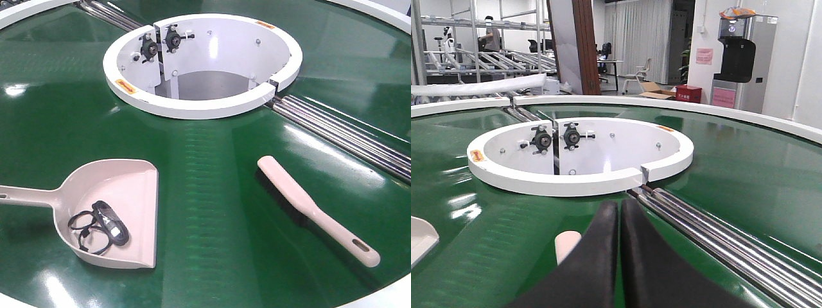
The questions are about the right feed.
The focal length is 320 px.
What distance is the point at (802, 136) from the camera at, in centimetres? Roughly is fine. roughly 121 cm
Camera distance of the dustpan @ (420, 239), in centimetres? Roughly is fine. roughly 51 cm
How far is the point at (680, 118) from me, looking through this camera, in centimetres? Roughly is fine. roughly 147 cm
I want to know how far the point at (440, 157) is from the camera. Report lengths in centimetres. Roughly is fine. roughly 87 cm
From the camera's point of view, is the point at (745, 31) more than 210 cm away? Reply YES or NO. YES
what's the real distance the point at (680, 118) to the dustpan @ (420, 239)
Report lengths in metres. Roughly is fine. roughly 1.17 m
